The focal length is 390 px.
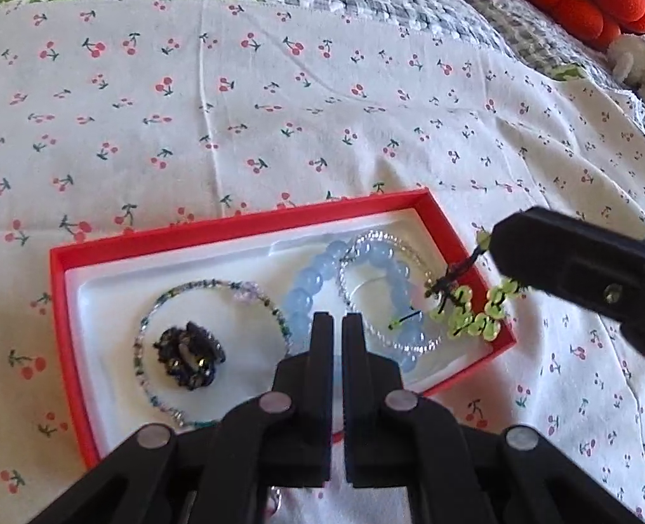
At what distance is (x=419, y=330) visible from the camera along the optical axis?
16.9 centimetres

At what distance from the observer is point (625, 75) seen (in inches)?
21.22

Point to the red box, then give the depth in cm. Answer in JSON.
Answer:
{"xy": [251, 226], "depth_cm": 15.6}

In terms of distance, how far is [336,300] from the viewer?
0.166 m

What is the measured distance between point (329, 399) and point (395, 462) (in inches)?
0.85

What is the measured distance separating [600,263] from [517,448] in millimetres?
46

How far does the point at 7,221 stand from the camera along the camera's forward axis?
156 mm

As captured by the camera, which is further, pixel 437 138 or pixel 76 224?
pixel 437 138

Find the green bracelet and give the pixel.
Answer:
(470,314)

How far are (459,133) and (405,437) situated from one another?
0.278m

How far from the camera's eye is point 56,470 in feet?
0.386

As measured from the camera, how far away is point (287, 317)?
5.98 inches

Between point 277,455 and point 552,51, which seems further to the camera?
point 552,51

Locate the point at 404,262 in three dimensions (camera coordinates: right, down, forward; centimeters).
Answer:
(3.9, 0.0, 18.6)

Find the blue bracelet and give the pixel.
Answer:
(312, 288)

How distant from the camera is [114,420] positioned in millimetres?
114

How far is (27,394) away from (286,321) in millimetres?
122

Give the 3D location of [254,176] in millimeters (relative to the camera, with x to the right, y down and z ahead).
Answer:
(-40, -49, 221)

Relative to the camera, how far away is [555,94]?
382mm

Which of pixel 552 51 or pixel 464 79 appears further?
pixel 552 51
